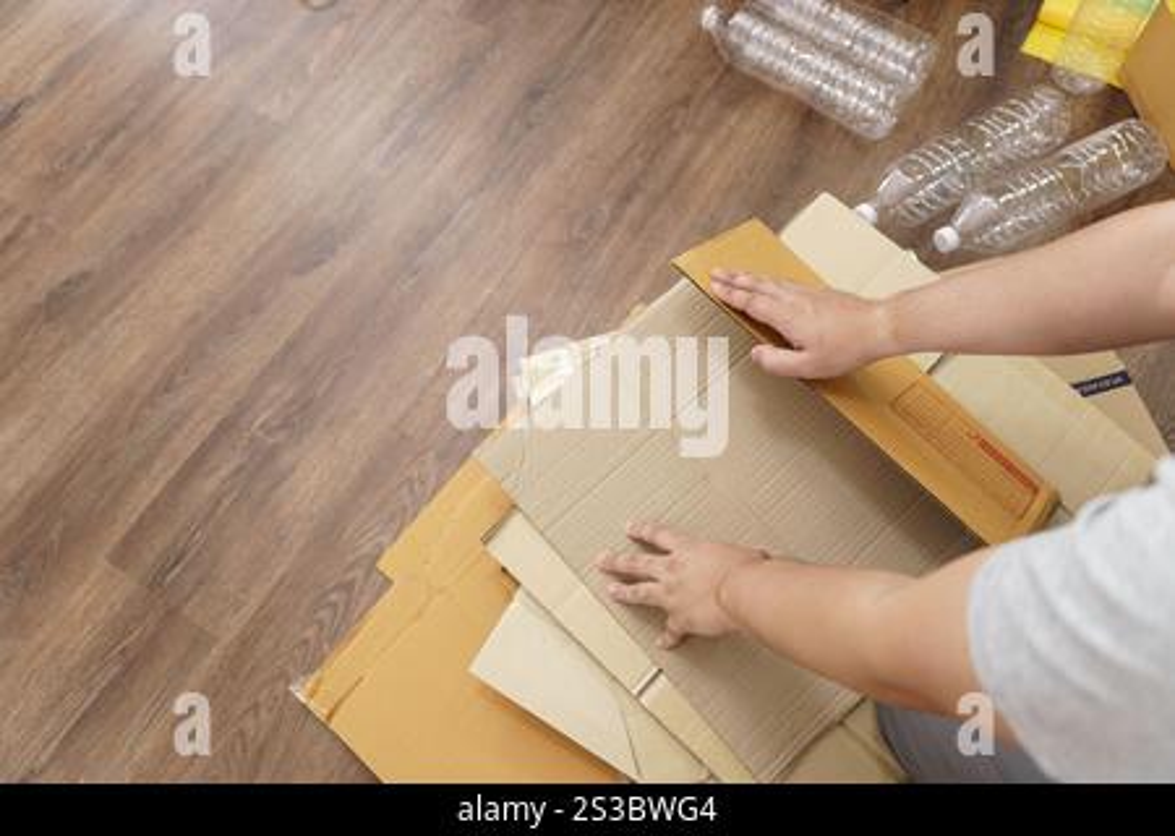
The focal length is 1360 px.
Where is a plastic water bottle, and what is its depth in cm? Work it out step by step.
Pixel: (970, 158)
Endpoints: (862, 215), (1066, 100)
Size in pixels = √((1066 - 862)² + (215 - 100)²) = 234 px
Real size ≈ 27.0 cm
Distance = focal length · real size / size in pixels = 1360 · 27.0 / 234 = 156.9 cm
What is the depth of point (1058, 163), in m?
1.559
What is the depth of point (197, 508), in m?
1.414
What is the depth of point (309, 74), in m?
1.640
